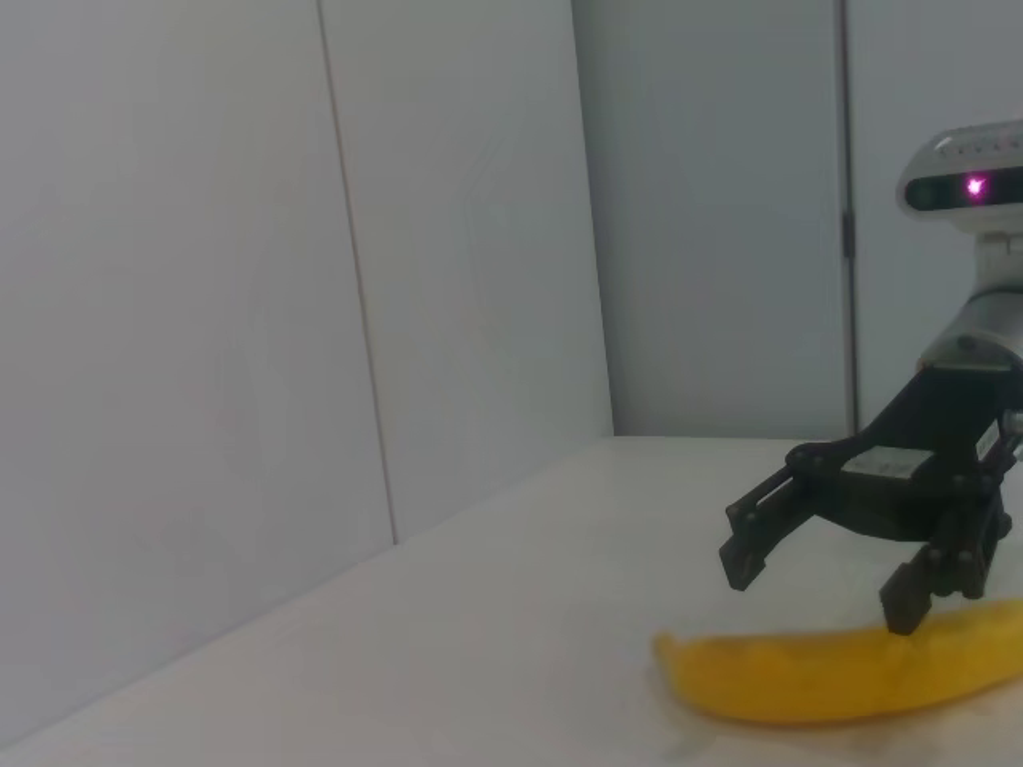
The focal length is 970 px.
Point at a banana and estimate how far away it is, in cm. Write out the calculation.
Pixel: (800, 679)
Endpoints: (838, 631), (848, 723)
Size in the image = sqrt((848 - 838)^2 + (723 - 631)^2) = 93 px
Actual size: about 3.9 cm
Depth = focal length * actual size / size in the image = 970 * 3.9 / 93 = 40.7 cm
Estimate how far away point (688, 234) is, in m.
0.968
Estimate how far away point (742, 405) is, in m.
0.986
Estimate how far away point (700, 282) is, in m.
0.975
